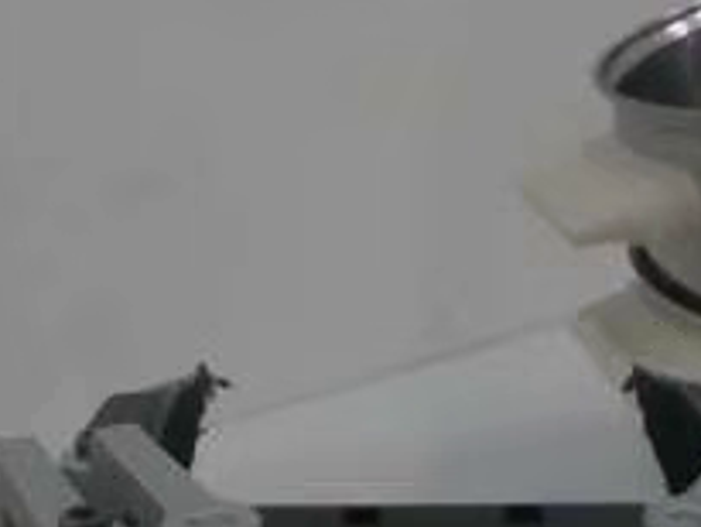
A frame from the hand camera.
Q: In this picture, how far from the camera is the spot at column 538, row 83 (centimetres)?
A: It's about 70.7 cm away.
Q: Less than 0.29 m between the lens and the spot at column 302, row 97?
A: no
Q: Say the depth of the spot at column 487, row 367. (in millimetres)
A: Roughly 737 mm.
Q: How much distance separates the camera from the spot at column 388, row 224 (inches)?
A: The spot at column 388, row 224 sits about 28.8 in away.
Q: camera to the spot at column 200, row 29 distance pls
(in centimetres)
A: Its depth is about 68.2 cm.
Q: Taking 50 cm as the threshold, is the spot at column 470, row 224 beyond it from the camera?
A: yes
